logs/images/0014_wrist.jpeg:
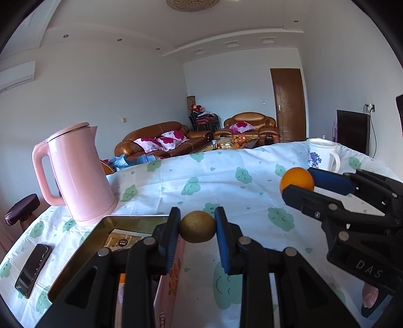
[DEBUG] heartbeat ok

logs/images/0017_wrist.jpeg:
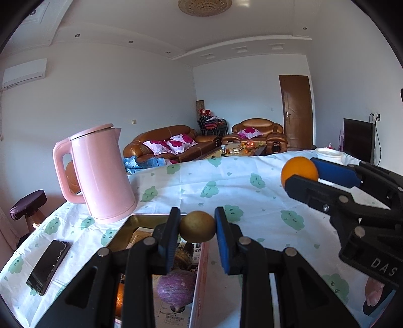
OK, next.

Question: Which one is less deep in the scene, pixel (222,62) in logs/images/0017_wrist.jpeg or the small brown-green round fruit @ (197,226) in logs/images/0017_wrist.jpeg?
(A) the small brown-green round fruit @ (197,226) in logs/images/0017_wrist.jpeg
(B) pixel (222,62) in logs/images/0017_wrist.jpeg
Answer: A

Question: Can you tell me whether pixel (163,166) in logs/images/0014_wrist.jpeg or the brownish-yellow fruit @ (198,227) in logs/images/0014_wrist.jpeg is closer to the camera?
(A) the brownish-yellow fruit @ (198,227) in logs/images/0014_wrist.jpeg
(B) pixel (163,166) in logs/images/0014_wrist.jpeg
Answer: A

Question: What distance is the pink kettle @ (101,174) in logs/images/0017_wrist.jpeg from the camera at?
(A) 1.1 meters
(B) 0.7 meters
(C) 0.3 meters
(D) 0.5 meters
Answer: C

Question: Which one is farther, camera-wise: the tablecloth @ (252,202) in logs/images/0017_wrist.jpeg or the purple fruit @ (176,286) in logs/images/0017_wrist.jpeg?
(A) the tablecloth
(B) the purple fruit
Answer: A

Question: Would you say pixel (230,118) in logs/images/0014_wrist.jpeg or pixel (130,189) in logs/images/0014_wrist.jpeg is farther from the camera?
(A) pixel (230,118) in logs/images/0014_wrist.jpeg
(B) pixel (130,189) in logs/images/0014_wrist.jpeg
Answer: A

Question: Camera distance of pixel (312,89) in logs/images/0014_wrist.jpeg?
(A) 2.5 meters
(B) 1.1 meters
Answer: A

